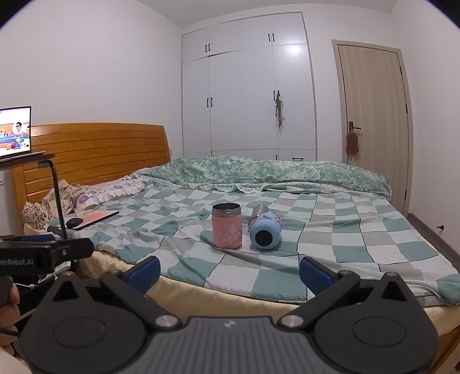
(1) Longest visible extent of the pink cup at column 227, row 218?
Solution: ~12.6 cm.
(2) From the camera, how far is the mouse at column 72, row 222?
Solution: ~69.9 cm.
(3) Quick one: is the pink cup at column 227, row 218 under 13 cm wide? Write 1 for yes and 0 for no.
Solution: 1
